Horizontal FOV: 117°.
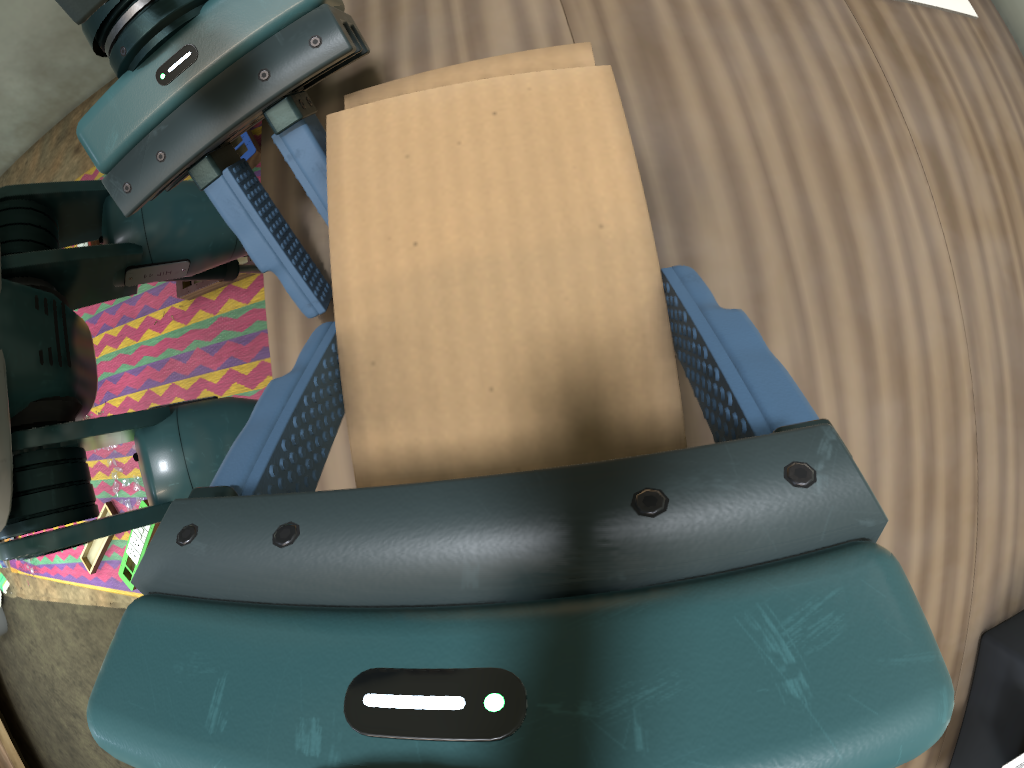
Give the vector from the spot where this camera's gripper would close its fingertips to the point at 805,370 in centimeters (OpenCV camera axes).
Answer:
(13.0, 1.4, 3.9)

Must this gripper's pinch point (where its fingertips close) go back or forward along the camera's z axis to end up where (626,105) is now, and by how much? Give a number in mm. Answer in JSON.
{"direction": "forward", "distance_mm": 51}

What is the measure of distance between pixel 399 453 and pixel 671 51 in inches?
8.75

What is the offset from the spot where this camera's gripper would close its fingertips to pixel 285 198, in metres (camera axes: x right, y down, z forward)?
(-0.112, -0.075, 0.073)

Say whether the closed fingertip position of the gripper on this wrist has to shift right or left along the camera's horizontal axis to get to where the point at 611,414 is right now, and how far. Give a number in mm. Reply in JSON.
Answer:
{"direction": "right", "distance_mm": 31}

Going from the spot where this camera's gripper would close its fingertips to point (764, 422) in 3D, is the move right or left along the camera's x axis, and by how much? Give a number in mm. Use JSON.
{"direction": "right", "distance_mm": 49}

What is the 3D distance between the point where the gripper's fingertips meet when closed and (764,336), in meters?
0.12

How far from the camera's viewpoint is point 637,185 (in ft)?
0.45

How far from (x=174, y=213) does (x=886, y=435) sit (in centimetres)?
61.4

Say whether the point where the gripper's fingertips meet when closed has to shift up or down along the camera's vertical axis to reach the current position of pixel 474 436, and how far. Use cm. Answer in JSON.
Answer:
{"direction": "down", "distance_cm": 3.4}

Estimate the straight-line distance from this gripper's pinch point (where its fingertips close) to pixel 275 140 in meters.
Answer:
0.11

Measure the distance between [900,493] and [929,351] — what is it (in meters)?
0.07

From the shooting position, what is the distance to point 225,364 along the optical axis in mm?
1131

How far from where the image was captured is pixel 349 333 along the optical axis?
0.14m

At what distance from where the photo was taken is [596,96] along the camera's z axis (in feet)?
0.46

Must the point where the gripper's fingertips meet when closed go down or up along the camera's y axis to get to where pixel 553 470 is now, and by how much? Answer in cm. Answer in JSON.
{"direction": "down", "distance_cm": 3.1}

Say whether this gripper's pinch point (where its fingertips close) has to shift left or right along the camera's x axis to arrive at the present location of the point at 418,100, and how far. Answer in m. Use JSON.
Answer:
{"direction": "left", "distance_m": 0.027}

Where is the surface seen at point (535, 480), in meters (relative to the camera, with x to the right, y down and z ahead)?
(0.003, 0.013, 0.066)

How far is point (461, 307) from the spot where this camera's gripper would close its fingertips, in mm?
16

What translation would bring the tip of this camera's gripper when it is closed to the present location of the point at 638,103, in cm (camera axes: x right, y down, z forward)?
(6.2, -11.0, 5.0)
